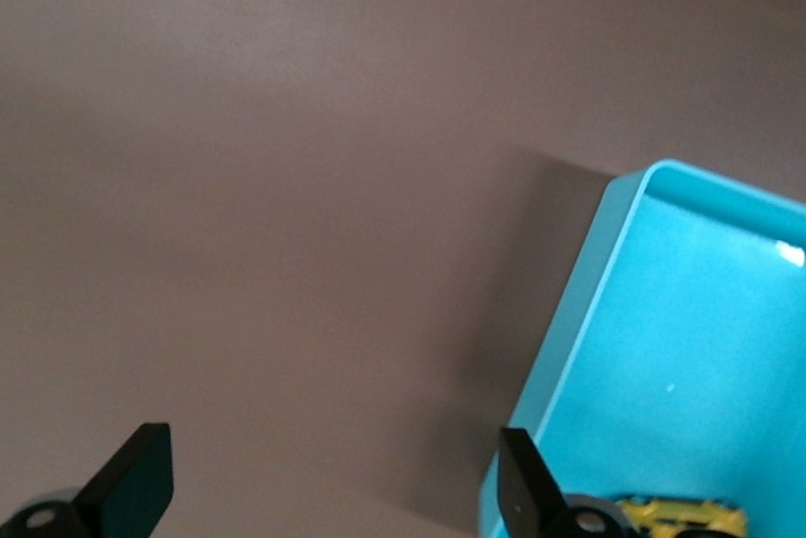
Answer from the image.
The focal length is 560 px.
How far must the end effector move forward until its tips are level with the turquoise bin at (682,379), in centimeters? The turquoise bin at (682,379) is 28.2 centimeters ahead.
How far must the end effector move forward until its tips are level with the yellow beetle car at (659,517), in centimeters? The yellow beetle car at (659,517) is 27.1 centimeters ahead.
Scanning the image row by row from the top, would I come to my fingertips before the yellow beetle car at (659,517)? Yes.
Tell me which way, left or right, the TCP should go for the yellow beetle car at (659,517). The yellow beetle car at (659,517)? right.
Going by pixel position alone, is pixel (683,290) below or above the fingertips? Pixel (683,290) appears above the fingertips in the image.
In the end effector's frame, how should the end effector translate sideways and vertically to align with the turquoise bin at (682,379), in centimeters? The sideways and vertical offset from the gripper's axis to the turquoise bin at (682,379) is 26.6 centimeters to the right and 9.2 centimeters down.
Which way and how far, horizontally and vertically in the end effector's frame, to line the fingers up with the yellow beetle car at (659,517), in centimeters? In the tool frame, pointing the fingers straight at the yellow beetle car at (659,517) calls for a shift of 24.9 centimeters to the right and 20.6 centimeters down.
